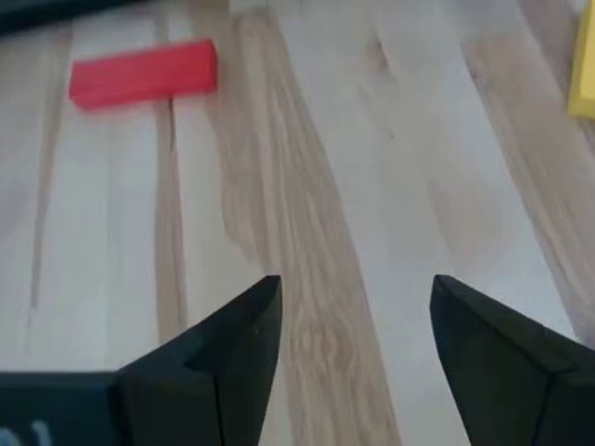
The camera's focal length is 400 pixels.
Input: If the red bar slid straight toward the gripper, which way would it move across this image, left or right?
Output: Right
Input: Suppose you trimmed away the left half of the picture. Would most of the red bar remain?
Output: No
